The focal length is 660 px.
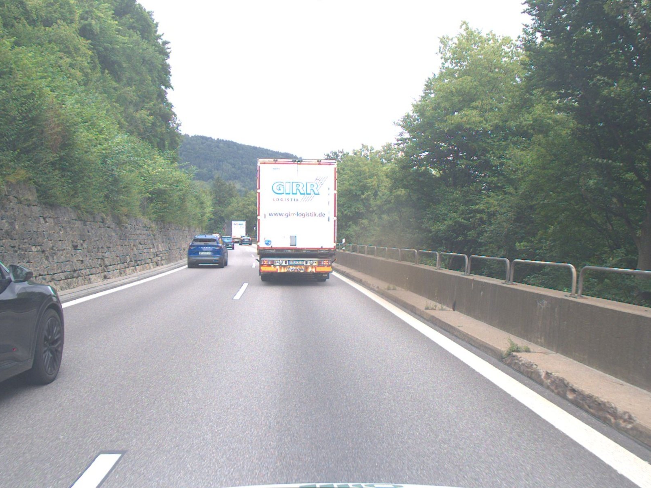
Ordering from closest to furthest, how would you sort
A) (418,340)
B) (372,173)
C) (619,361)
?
(619,361) < (418,340) < (372,173)

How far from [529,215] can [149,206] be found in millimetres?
18688

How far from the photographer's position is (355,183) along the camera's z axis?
65.7 meters

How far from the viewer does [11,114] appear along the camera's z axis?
1506 centimetres

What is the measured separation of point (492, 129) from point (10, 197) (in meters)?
20.4

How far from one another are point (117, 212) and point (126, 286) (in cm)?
518

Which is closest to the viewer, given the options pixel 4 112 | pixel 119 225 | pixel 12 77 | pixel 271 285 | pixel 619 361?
pixel 619 361

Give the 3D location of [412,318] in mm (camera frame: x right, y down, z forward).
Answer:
(1731, 1413, 13142)

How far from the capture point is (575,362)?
7.87 metres

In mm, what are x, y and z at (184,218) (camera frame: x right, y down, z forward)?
(-10727, -1860, 49954)

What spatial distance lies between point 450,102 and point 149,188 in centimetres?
1603

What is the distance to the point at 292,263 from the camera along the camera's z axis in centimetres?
2072

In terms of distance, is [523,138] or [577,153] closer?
[577,153]

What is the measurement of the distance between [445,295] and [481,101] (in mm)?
18156

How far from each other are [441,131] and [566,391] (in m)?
24.5

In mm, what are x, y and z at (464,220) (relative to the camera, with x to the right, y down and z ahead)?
(6124, -975, 28956)

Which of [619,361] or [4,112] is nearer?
[619,361]

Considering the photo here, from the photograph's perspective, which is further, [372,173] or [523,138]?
[372,173]

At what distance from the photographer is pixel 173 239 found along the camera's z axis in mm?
39657

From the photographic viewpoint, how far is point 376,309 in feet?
48.7

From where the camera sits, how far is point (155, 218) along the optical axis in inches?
1323

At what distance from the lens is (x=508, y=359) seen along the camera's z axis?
841 centimetres

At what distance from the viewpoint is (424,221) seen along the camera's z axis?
36.1 m
